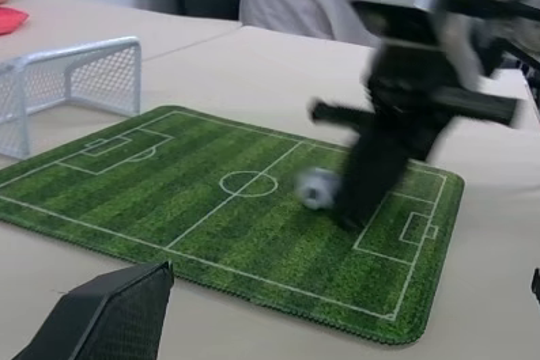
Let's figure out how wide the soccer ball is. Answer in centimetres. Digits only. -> 2.2
